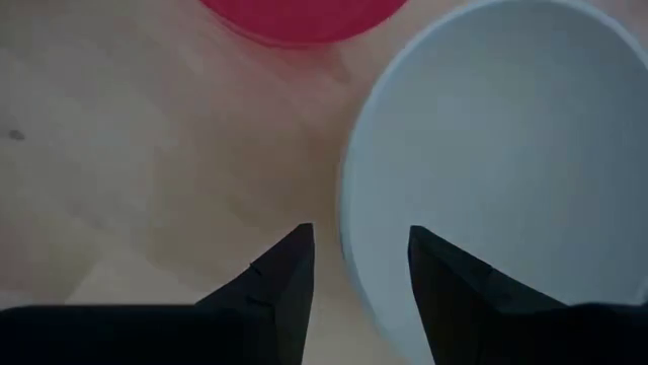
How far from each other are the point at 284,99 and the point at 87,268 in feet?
0.416

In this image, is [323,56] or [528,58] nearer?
[528,58]

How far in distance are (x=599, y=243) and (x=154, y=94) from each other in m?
0.218

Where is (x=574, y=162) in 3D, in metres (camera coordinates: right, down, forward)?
(0.114, -0.010, 0.149)

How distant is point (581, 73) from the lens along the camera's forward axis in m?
0.132

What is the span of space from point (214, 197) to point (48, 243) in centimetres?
7.8

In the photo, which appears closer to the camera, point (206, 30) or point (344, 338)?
point (206, 30)

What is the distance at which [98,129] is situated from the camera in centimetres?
15.3

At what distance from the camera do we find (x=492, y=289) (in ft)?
0.208

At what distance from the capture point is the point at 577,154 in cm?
14.8

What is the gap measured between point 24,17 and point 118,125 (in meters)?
0.057

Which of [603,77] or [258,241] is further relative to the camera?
[258,241]

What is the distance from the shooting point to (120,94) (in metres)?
0.154

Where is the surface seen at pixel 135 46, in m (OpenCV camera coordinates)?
(-0.090, -0.065, 0.153)

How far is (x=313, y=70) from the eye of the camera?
0.569 ft

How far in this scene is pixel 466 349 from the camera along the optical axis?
68 millimetres

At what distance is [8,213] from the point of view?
0.148 metres

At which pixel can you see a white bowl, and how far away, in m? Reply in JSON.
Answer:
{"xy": [506, 152], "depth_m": 0.161}
